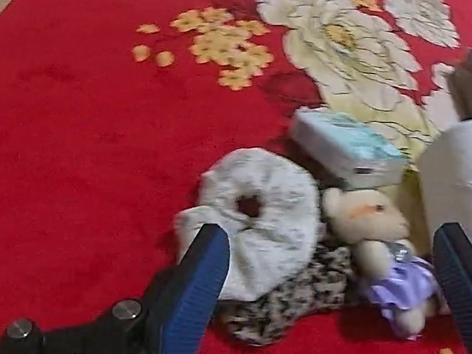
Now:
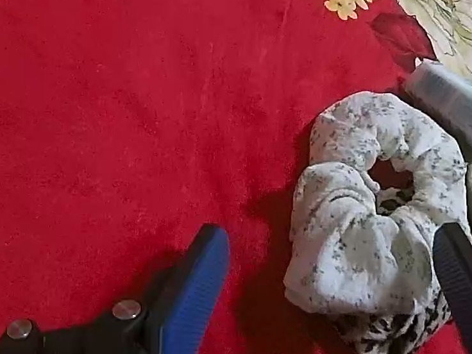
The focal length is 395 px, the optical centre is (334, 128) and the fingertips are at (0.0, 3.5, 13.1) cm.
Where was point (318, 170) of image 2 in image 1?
[187, 212]
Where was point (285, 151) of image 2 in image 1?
[183, 200]
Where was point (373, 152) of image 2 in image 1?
[228, 195]
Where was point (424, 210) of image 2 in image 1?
[258, 231]
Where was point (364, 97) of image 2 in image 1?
[235, 154]
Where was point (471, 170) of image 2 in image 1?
[324, 195]
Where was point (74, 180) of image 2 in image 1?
[49, 238]
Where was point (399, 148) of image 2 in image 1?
[254, 188]
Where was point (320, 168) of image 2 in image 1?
[188, 211]
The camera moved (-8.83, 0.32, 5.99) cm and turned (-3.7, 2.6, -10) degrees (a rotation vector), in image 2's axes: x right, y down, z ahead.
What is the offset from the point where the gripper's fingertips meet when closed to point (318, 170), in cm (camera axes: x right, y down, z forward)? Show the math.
Match in image 1: (187, 212)
Lens distortion: too large to triangulate
Estimated depth ≈ 13.3 cm
Right of the camera = (x - centre x) × depth / focal length = (318 - 334) × 13.3 / 395 = -0.5 cm
Down from the camera = (y - centre y) × depth / focal length = (170 - 128) × 13.3 / 395 = 1.4 cm
From the fingertips = (right, down, depth) - fingertips = (-0.5, 1.4, 13.3) - (0.0, 3.5, 13.1) = (-0.5, -2.1, 0.2) cm
Would closing now pinch that exact spot? no
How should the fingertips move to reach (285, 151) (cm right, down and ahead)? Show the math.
Match in image 1: (183, 200)
Lens distortion: too large to triangulate
Estimated depth ≈ 16.7 cm
Right of the camera = (x - centre x) × depth / focal length = (285 - 334) × 16.7 / 395 = -2.1 cm
Down from the camera = (y - centre y) × depth / focal length = (151 - 128) × 16.7 / 395 = 1.0 cm
From the fingertips = (right, down, depth) - fingertips = (-2.1, 1.0, 16.7) - (0.0, 3.5, 13.1) = (-2.1, -2.5, 3.6) cm
Would closing now pinch that exact spot? no
